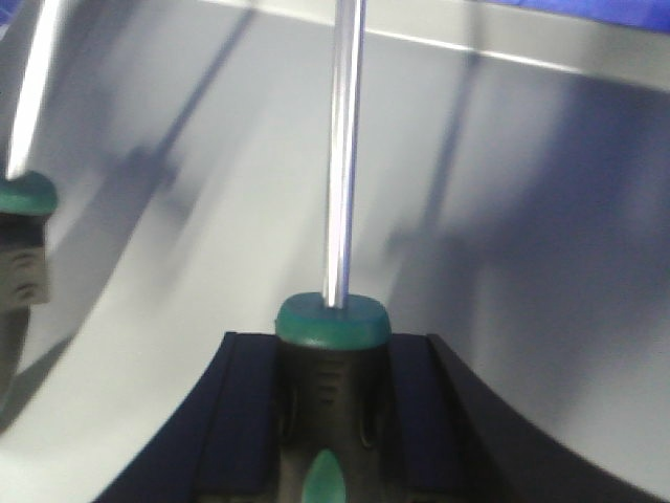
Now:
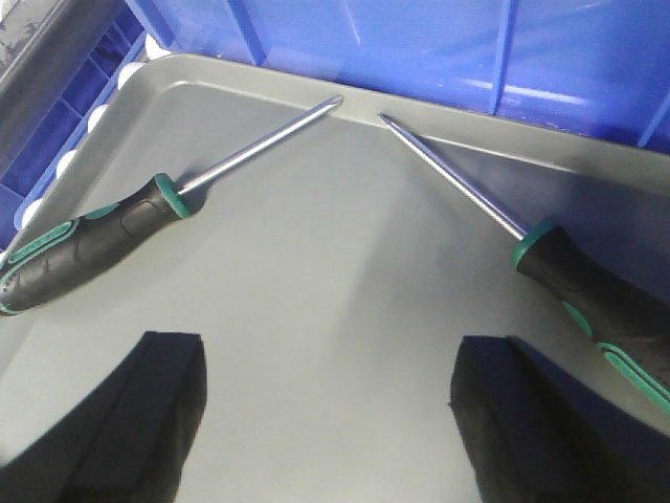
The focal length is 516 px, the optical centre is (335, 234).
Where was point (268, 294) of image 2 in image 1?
[225, 260]
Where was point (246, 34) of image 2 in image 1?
out of view
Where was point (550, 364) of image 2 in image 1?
on the gripper
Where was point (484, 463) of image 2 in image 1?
on the gripper
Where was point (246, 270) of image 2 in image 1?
[196, 229]
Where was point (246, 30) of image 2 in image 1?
out of view
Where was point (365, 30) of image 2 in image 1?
out of view
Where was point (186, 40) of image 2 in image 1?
out of view
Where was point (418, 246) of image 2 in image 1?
[417, 193]
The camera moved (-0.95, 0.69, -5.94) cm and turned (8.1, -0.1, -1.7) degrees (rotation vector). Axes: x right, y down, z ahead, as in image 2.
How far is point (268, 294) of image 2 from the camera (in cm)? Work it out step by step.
In image 1: (225, 260)
Lens distortion: small
Without the rotation = (225, 260) rotated by (-8.1, 0.1, 1.7) degrees = (222, 331)
Parallax in x = 222 - 268 = -46 px
Pixels from centre = 222 - 335 = -113 px
Depth = (focal length × move right - pixels from centre × move ahead) / parallax = (516 × (-0.95) - (-113) × (-5.94)) / (-46) = (-490.2 - 671.22) / (-46) = -1161.42 / (-46) = 25.2 cm
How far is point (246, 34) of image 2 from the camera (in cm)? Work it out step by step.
In image 1: out of view, so can't triangulate
Depth by eye ≈ 28.7 cm
